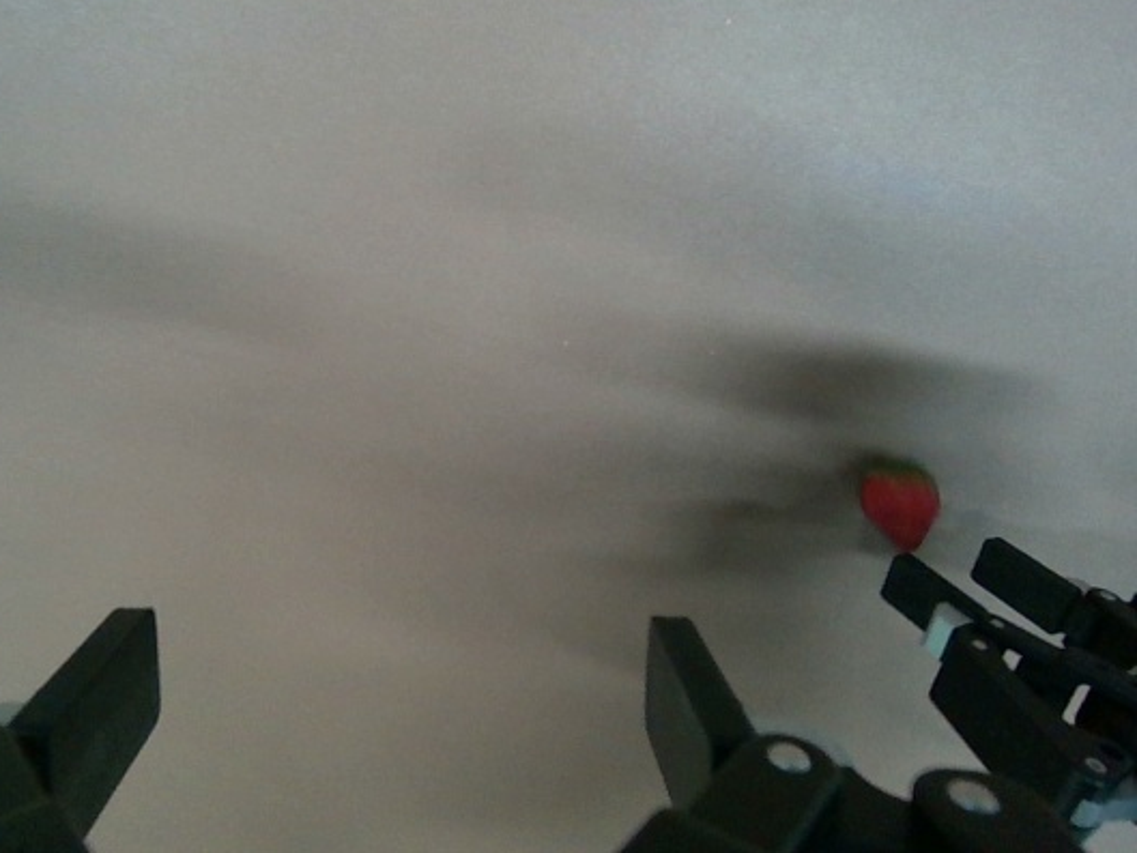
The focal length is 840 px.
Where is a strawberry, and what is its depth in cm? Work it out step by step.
Location: (901, 499)
Edge pixels: (865, 462), (929, 526)
Size in the image = √((929 − 865)² + (526 − 462)²) = 91 px
Physical size ≈ 3.9 cm
Depth = focal length × physical size / size in the image = 840 × 3.9 / 91 = 36.0 cm
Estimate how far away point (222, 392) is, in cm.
34.0
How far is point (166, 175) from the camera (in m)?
0.309
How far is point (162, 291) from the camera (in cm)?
32.4
